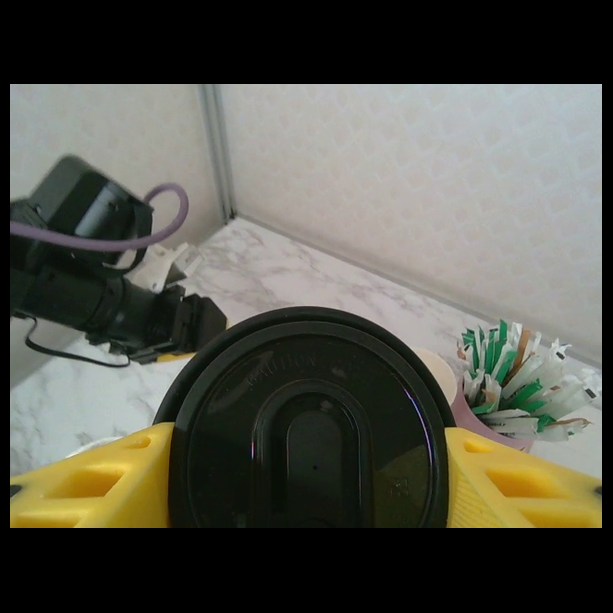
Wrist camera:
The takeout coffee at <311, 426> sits 3 inches from the camera.
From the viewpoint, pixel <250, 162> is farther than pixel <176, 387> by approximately 30 inches.
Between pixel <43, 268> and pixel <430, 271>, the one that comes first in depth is pixel <43, 268>.
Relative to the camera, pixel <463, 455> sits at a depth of 3 inches.
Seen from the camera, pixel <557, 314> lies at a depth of 26 inches.
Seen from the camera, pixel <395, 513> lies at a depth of 3 inches.
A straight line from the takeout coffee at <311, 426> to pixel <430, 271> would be 29 inches long.
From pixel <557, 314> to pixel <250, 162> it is 28 inches.
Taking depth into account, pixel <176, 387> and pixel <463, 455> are 3 inches apart.
